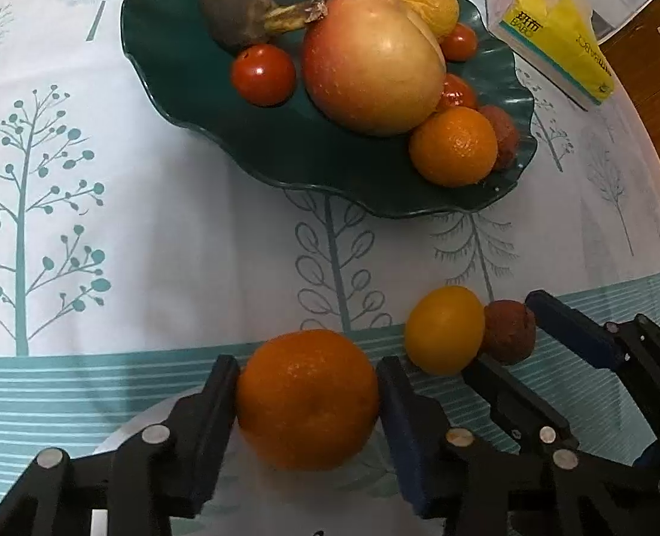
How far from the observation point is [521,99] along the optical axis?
0.197 meters

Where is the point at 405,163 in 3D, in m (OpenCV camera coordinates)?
(0.036, -0.048, 0.164)

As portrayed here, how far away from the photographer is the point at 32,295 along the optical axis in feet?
0.344

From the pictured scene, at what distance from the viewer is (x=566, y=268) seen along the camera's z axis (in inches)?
7.98

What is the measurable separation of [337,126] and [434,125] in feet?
0.148

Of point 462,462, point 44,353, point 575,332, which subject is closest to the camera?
point 462,462

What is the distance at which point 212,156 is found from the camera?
14.4 centimetres

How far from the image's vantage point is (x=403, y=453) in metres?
0.083

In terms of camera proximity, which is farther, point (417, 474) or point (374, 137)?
point (374, 137)

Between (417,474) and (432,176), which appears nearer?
(417,474)

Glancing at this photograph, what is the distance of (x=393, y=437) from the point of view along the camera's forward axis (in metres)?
0.092

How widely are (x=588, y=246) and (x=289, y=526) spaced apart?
0.255m

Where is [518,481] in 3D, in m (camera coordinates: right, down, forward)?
(0.044, 0.048, 0.065)

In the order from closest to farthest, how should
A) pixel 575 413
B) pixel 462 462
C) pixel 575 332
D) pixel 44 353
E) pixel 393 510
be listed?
pixel 462 462 < pixel 44 353 < pixel 393 510 < pixel 575 332 < pixel 575 413

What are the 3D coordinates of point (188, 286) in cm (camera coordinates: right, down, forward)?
(-5.2, 0.7, 12.7)

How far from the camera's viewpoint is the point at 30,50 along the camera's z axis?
12.4 centimetres

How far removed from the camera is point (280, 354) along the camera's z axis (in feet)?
0.337

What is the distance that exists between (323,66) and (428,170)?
0.060 m

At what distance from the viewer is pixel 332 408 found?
98 mm

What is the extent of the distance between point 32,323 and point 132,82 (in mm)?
118

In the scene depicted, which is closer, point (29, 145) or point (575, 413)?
point (29, 145)

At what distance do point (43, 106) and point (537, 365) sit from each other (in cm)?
28.4

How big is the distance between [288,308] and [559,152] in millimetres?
244
